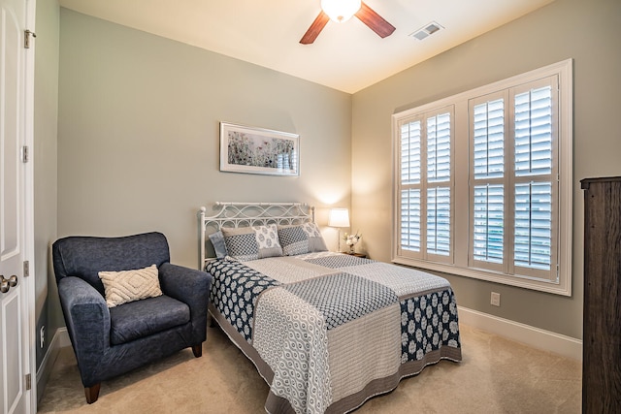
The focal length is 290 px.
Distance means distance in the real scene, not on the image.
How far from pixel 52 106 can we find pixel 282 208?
2.46 m

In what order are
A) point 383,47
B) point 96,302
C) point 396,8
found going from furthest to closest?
point 383,47
point 396,8
point 96,302

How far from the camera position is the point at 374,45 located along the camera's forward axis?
10.4 feet

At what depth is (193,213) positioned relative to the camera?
323cm

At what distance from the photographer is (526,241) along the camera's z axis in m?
2.64

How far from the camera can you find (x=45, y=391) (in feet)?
6.33

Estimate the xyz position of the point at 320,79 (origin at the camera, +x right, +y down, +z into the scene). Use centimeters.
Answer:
(14, -179, 408)

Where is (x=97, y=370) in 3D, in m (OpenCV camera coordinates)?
(-1.35, 1.04, 1.84)

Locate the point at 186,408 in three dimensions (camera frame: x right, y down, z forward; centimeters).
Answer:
(-76, 125, 179)

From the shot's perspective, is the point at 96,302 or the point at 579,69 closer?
the point at 96,302

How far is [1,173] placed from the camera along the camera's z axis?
4.22 ft

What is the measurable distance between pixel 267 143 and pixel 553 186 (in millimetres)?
2974

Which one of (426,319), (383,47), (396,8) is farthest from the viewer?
(383,47)

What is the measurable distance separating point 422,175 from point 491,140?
0.82 m

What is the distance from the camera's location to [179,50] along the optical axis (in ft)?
10.3

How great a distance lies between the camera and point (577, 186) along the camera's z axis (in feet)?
7.72

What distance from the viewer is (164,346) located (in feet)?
7.07

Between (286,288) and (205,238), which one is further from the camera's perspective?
(205,238)

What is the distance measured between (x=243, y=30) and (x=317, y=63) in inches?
40.3

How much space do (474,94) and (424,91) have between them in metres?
0.65

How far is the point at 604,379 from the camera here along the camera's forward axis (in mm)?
1062

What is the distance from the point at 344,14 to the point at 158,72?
2049mm

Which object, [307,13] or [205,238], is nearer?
[307,13]
